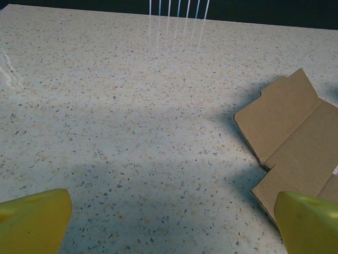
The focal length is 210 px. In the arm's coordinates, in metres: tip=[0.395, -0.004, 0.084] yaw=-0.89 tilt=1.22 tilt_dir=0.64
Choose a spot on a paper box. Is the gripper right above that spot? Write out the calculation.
Paper box: pixel (288, 124)
Spot straight below the gripper: (160, 242)
Gap right in the image ≈ 0.141 m
Gap up in the image ≈ 0.126 m
Image right, in the arm's axes = (cos(yaw), sin(yaw)) = (cos(-0.89), sin(-0.89)) = (0.629, -0.777)
Image up, in the arm's axes = (-sin(yaw), cos(yaw)) = (0.777, 0.629)
Move = gap right · image right + gap up · image up = 0.141 · (0.629, -0.777) + 0.126 · (0.777, 0.629) = (0.187, -0.030) m
Target = tip + move = (0.395, -0.004) + (0.187, -0.030) = (0.582, -0.034) m
Distance to move = √(0.187² + (-0.030)²) = 0.189 m
Lined up (within 0.02 m)? 0.189 ≥ 0.02, so no
